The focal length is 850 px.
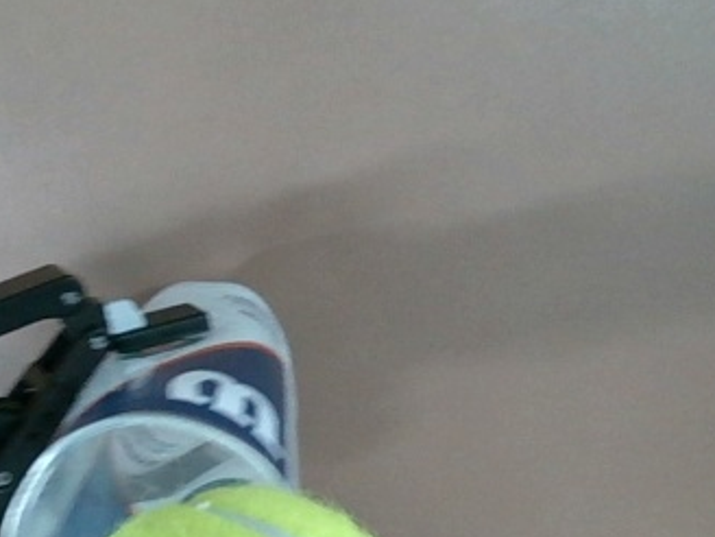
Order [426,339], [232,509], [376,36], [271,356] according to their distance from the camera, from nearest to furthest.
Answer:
[232,509]
[271,356]
[376,36]
[426,339]

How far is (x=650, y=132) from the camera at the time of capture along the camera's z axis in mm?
423

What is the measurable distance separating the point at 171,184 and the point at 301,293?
3.50 inches

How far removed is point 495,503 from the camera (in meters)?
0.470

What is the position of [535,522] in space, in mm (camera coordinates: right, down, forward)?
(100, 143, 472)

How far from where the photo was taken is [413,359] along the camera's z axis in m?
0.454

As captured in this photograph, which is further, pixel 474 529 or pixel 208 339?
pixel 474 529

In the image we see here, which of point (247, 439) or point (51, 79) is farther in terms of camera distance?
point (51, 79)

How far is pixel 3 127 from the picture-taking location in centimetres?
43.6

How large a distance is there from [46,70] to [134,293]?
4.82 inches

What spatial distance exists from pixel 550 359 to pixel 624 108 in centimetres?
13.0

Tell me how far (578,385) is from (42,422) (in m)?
0.290

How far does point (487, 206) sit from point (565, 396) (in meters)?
0.111

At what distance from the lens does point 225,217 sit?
442 mm

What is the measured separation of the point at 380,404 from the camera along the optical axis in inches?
18.13

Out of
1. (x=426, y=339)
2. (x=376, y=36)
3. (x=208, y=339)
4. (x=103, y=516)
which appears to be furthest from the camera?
(x=426, y=339)

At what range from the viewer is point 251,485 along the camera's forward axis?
147 mm

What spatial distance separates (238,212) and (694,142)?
226 mm

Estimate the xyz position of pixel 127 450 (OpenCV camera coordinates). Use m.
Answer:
(-0.073, 0.058, 0.259)

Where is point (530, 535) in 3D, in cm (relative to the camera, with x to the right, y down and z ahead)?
(9.8, 15.2, 47.3)

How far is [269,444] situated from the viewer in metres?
0.260

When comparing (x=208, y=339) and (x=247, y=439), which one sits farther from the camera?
(x=208, y=339)

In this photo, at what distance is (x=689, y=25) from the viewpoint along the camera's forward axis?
0.412m
